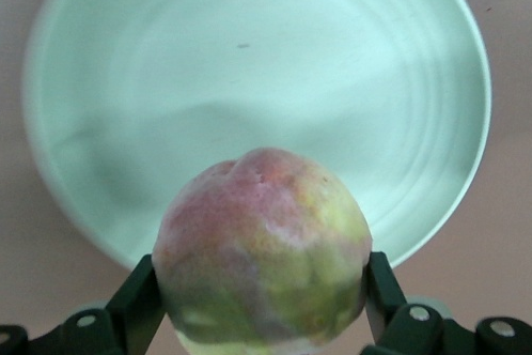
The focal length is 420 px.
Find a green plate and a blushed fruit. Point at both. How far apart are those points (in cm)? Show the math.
Green plate: at (243, 18), depth ≈ 20.7 cm
Blushed fruit: at (262, 251), depth ≈ 12.5 cm
Difference across the image ≈ 9.1 cm
Depth difference = 20.7 - 12.5 = 8.2 cm
Total distance = √(difference across the image² + depth difference²) = √(9.1² + 8.2²) = 12.2 cm
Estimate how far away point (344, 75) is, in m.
0.221
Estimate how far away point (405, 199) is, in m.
0.242
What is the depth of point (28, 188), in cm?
24.8
